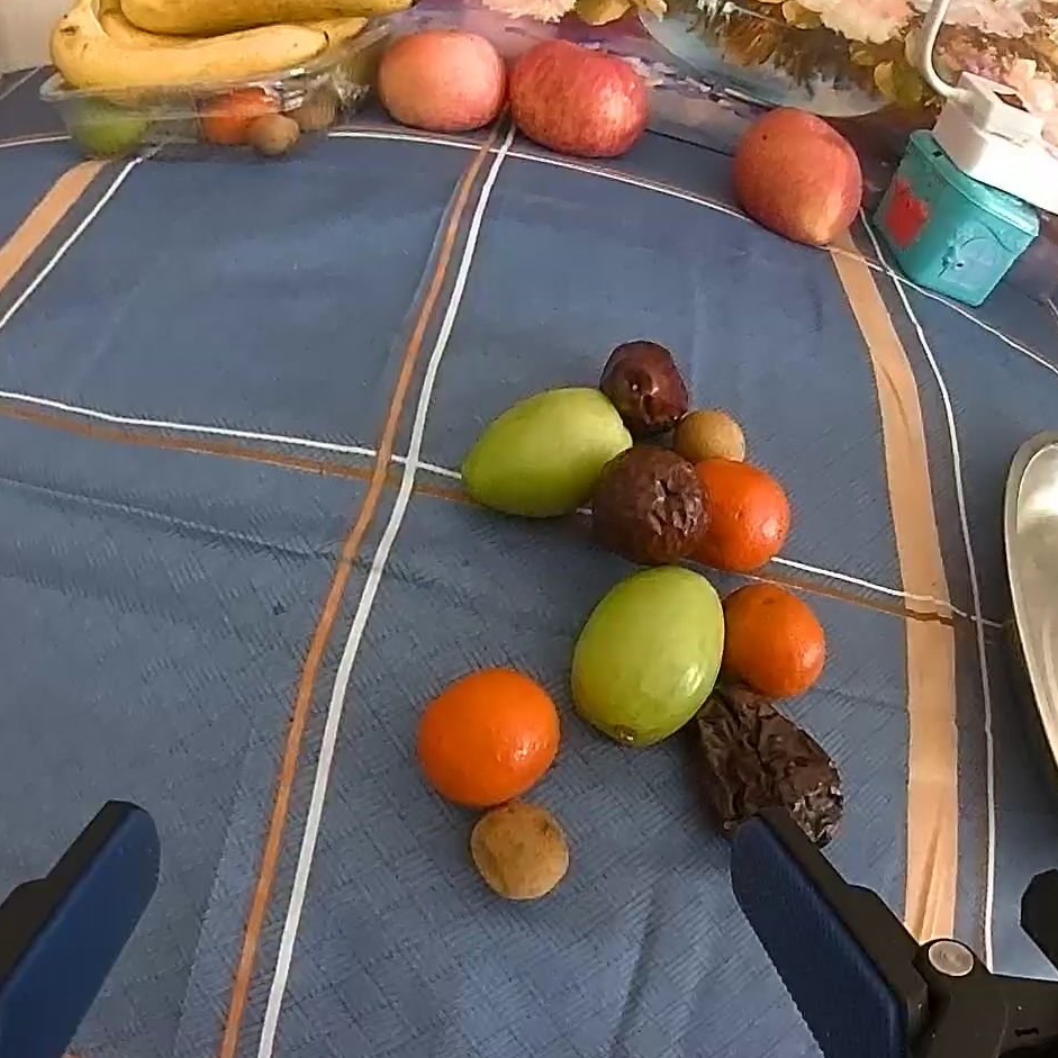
Which side of the orange located at column 486, row 739 needs a block so the small tan fruit located at column 705, row 434 can't slide sideways into it, right or left, from the camera's view? Format: JSON
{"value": "right"}
Sweeping a vertical line from the image's left edge toward its right, would it reach the tangerine located at column 749, row 506 before the orange located at column 486, row 739? Format: JSON
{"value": "no"}
For someone standing across from the camera and looking straight back at it, is the tangerine located at column 749, row 506 to the left or right of the small brown fruit located at column 517, row 841? Format: JSON
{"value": "left"}
After mirroring the image left-to-right, would the small brown fruit located at column 517, row 841 sit to the right or left of the small tan fruit located at column 705, row 434? Format: JSON
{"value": "right"}
